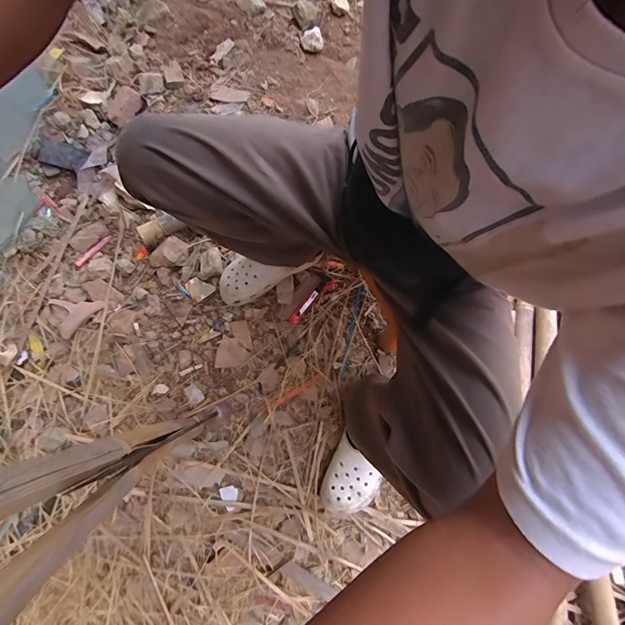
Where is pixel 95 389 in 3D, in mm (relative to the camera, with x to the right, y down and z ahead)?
(-466, 165, 774)

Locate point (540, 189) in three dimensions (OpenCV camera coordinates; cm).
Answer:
(13.8, -7.5, 21.8)

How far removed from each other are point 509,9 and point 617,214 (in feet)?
0.377

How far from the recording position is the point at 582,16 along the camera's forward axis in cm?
14.8

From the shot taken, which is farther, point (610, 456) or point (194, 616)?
point (194, 616)

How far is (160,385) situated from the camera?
31.15 inches

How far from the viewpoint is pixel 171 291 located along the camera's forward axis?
821 millimetres

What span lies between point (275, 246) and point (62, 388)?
55.8 centimetres

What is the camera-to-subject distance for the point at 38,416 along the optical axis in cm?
75.1

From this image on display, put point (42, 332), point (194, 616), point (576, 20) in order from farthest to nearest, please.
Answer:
point (42, 332), point (194, 616), point (576, 20)

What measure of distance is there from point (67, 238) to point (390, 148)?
808 mm

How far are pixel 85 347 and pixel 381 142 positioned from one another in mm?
755

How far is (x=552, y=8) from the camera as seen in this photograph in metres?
0.155

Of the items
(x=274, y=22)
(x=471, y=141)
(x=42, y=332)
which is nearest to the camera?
(x=471, y=141)

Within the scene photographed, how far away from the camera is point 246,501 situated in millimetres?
769

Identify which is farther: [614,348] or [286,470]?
[286,470]

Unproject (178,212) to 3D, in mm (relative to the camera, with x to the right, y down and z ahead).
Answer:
(-186, -139, 498)

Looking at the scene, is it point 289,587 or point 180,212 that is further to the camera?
point 289,587

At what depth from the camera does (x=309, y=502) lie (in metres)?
0.742

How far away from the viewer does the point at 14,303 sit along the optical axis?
0.792 metres

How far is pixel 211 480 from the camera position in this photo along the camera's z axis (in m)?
0.785

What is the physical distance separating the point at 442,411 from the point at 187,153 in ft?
1.402

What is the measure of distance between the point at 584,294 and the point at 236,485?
2.483 feet
